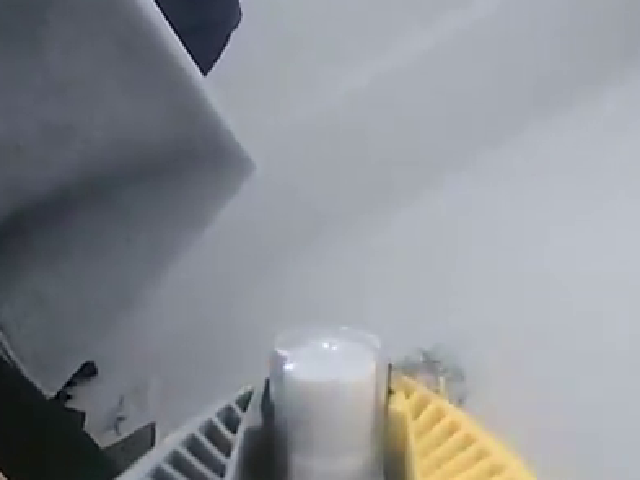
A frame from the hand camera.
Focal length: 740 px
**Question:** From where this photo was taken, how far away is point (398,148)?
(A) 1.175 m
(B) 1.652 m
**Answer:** A

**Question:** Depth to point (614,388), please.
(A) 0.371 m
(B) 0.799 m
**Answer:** B

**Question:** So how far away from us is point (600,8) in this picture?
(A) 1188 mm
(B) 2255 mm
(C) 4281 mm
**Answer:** A

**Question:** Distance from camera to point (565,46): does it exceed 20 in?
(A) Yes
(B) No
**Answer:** A

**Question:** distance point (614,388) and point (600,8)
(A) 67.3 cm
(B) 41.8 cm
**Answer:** A

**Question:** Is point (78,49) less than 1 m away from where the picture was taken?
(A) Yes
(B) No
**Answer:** A

